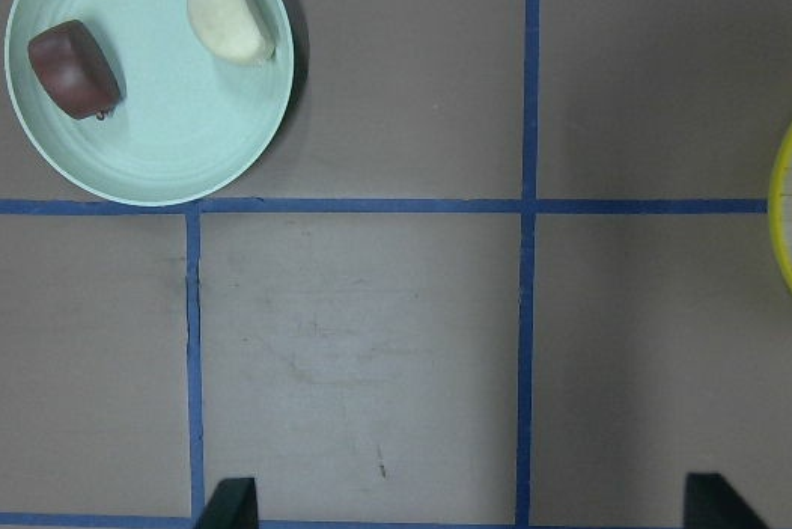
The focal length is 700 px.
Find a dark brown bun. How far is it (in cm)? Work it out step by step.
Position in the image: (73, 68)
Edge pixels: (45, 90), (105, 57)
Size in the image = sqrt((105 - 45)^2 + (90 - 57)^2) = 68 px
Real size ≈ 4.5 cm
Distance = focal length * real size / size in the image = 700 * 4.5 / 68 = 46.3 cm
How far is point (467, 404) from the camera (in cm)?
50.4
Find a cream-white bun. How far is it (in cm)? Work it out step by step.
Position in the image: (232, 14)
Edge pixels: (195, 35), (256, 5)
Size in the image = sqrt((256 - 195)^2 + (35 - 5)^2) = 68 px
Real size ≈ 4.4 cm
Distance = focal length * real size / size in the image = 700 * 4.4 / 68 = 45.3 cm
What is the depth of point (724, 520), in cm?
12.7
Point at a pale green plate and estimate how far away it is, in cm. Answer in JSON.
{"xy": [169, 133], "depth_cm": 49.6}
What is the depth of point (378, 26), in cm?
48.6
